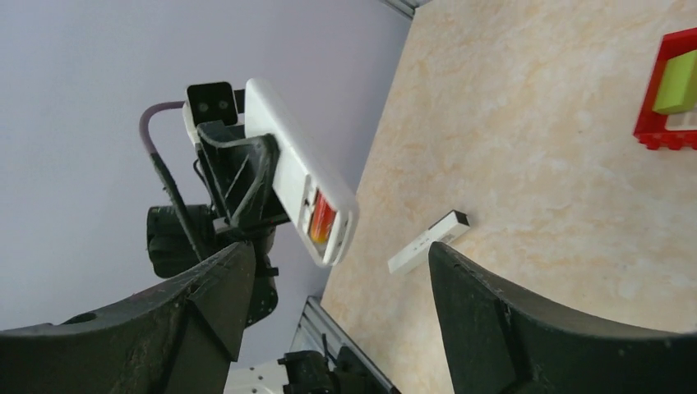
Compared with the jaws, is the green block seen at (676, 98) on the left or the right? right
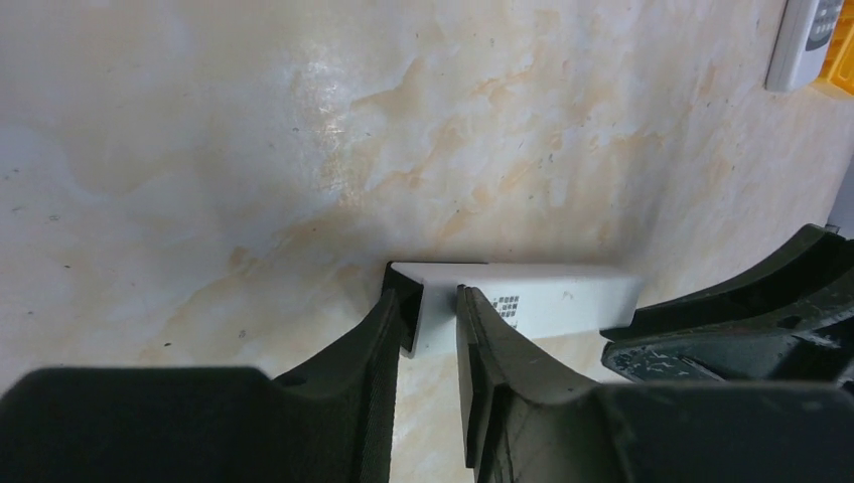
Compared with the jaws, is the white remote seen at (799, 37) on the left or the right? right
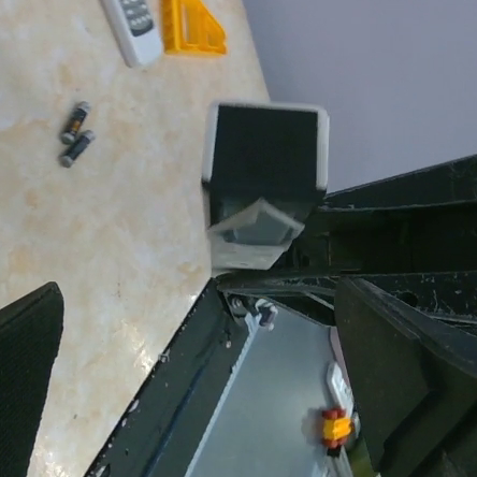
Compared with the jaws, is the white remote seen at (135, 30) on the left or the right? left
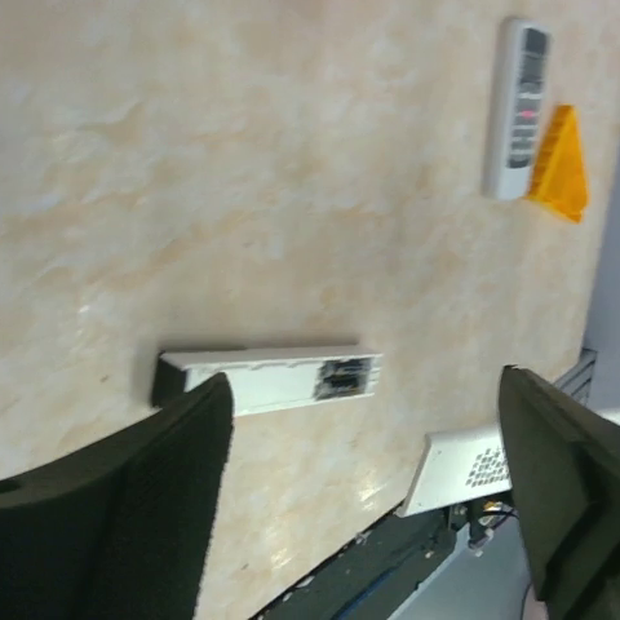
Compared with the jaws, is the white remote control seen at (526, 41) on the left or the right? right
